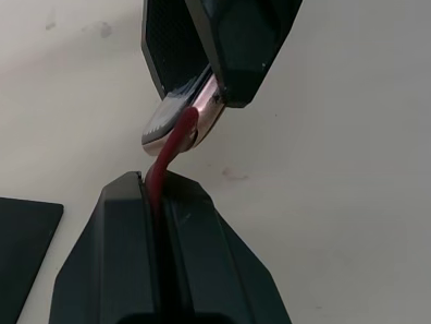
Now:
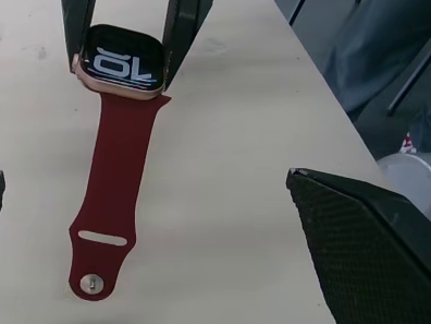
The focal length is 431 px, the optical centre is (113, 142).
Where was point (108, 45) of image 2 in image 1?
moved
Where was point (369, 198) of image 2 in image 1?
on the gripper
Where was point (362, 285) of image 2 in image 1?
on the gripper
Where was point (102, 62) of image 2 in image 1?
moved
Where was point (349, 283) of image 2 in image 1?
on the gripper
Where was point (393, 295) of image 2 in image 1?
on the gripper
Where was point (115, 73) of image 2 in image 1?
moved
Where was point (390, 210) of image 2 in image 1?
on the gripper
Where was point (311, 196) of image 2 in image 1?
on the gripper
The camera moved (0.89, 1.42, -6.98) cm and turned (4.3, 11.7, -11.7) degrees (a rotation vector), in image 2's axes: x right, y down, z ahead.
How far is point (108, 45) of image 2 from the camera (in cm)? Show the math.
In image 1: it moved, so can't triangulate
Estimated depth ≈ 17.7 cm
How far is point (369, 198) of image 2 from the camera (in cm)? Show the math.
In image 1: it moves with the camera, so can't triangulate
Estimated depth ≈ 7.5 cm
